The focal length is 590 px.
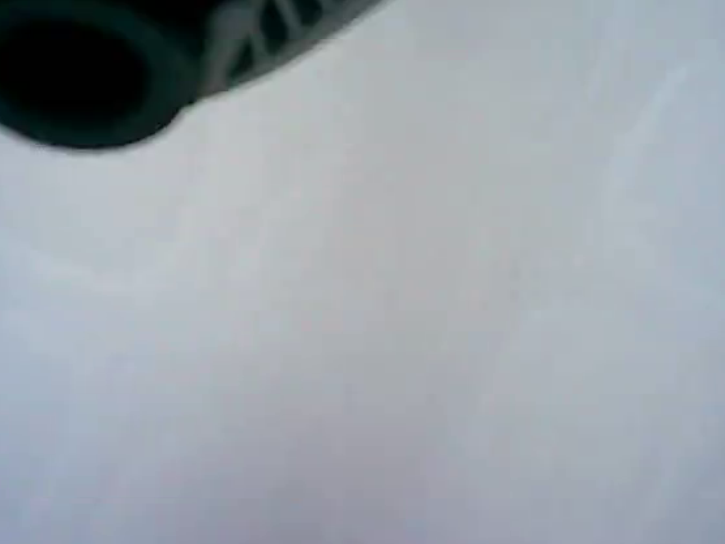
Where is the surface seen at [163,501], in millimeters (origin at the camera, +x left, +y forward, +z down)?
(97, 287, 112)

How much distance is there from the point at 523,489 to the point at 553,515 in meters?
0.02

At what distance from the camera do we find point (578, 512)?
0.29 m

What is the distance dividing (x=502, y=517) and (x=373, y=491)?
0.07 metres

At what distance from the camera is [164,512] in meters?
0.29

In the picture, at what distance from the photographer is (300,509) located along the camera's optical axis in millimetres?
290

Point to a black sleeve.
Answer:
[71, 73]

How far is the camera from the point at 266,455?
290mm

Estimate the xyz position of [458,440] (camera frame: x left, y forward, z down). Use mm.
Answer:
(-48, 293, 83)

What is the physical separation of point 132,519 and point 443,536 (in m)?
0.15

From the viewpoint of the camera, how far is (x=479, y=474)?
11.53 inches

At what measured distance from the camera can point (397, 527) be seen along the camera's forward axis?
291 millimetres

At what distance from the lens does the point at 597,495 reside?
11.52 inches

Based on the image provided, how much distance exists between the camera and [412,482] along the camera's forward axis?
0.29 meters
